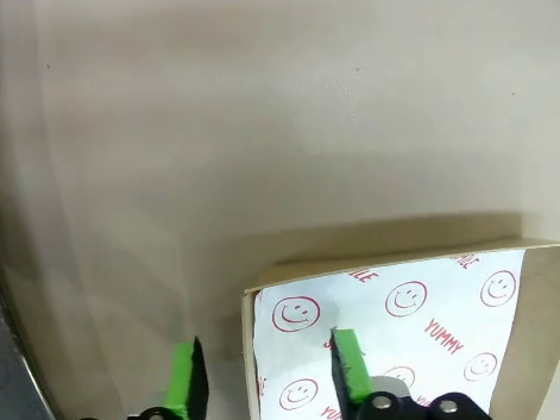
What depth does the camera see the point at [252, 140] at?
Roughly 14.6 centimeters.
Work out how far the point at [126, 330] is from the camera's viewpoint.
Roughly 16.2 centimeters.
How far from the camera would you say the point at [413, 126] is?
Roughly 15.2 centimeters.
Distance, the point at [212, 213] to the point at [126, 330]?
Roughly 6.1 centimeters.
